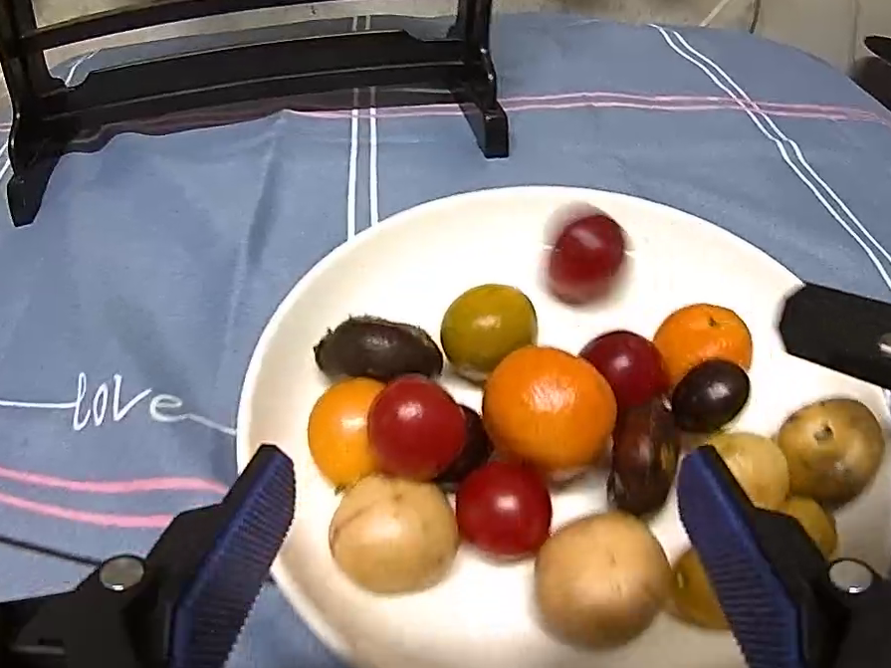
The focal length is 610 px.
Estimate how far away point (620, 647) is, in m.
0.170
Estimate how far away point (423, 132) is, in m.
0.425
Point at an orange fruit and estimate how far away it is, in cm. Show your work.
Pixel: (547, 401)
Edges: (486, 383), (611, 433)
Span in the image = sqrt((611 - 486)**2 + (433 - 383)**2) = 135 px
True span ~ 4.3 cm
Depth = focal length * true span / span in the image = 610 * 4.3 / 135 = 19.4 cm
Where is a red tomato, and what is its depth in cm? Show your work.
Pixel: (414, 423)
Edges: (378, 464), (448, 394)
Span in the image = sqrt((448 - 378)**2 + (464 - 394)**2) = 99 px
True span ~ 3.0 cm
Depth = focal length * true span / span in the image = 610 * 3.0 / 99 = 18.5 cm
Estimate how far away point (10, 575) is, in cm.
16.2
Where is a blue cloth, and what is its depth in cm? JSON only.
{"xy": [44, 382], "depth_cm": 23.2}
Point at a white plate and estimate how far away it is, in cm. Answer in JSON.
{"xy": [464, 652], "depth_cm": 16.7}
